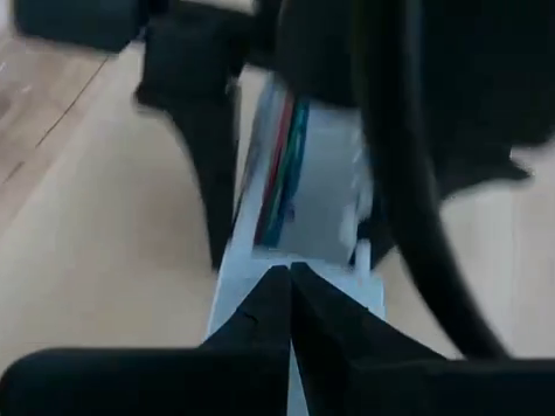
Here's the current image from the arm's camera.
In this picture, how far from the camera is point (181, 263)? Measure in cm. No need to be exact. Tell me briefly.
About 15 cm from the camera.
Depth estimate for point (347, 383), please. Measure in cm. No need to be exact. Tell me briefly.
Close to 6 cm.
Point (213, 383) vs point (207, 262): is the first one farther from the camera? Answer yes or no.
no
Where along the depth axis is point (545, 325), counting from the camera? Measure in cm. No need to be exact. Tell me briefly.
Its depth is about 17 cm.
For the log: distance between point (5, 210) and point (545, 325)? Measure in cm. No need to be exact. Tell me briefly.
Just about 24 cm.
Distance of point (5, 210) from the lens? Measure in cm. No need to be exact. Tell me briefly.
Estimated at 15 cm.
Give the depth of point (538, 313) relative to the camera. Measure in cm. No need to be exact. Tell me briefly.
I'd say 18 cm.
